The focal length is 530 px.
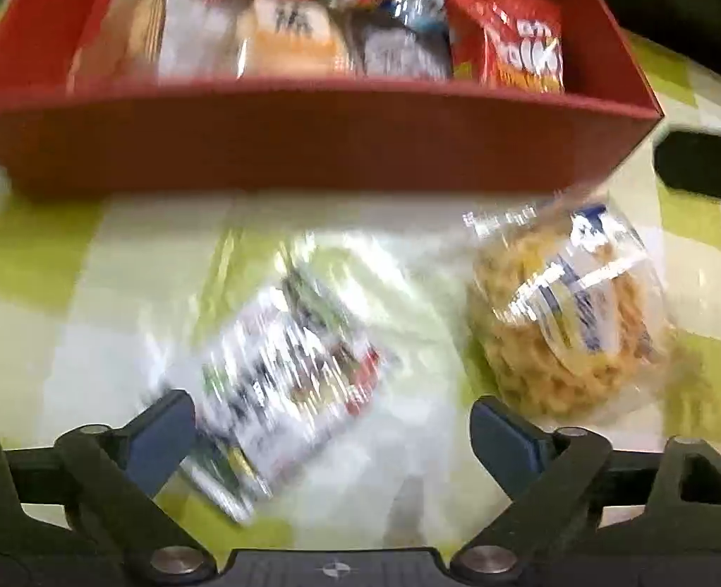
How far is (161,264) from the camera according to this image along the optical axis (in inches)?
8.24

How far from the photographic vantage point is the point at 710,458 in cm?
7.9

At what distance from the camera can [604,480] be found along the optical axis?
8.5 centimetres

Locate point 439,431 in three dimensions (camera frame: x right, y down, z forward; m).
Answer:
(0.032, 0.055, 0.206)

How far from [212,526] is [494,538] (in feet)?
0.471

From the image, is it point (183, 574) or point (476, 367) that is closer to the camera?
point (183, 574)

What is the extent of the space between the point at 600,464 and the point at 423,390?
0.127 meters

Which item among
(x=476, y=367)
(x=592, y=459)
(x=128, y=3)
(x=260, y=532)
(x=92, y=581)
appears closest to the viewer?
(x=92, y=581)

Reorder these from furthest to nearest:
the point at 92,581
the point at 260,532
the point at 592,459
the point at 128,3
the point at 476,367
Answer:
the point at 128,3 → the point at 476,367 → the point at 260,532 → the point at 592,459 → the point at 92,581

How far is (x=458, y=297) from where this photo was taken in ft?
0.749

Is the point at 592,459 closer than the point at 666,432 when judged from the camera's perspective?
Yes

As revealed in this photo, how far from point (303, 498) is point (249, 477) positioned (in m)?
0.022

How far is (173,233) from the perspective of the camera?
8.51 inches

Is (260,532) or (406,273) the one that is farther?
(406,273)

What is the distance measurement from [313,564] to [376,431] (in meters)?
0.142

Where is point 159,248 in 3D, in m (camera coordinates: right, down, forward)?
(-0.085, -0.019, 0.212)

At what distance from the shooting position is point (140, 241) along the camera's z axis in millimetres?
212

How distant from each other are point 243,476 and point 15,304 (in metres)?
0.122

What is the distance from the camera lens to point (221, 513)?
18.1cm

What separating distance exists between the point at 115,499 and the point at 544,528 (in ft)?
0.214

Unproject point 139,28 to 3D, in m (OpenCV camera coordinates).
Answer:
(-0.122, -0.148, 0.250)

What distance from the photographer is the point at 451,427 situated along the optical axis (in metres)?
0.207

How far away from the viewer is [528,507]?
0.074m
